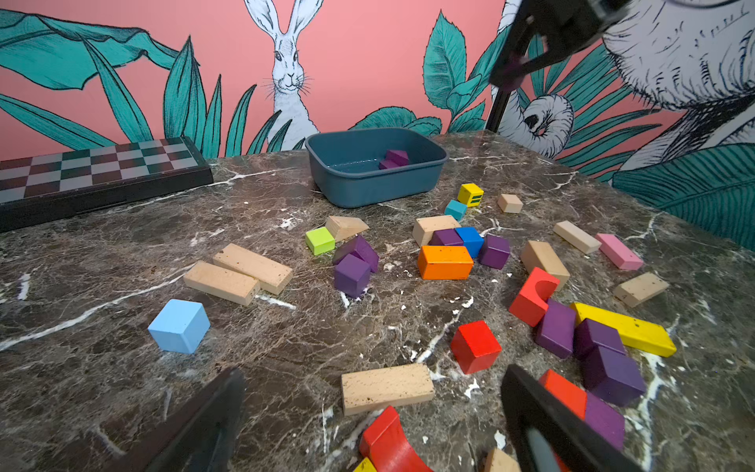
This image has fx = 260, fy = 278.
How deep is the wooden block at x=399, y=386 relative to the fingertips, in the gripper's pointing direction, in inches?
3.0 inches

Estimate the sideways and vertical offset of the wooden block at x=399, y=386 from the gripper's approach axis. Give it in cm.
right 2.3 centimeters, down 11.6 centimeters

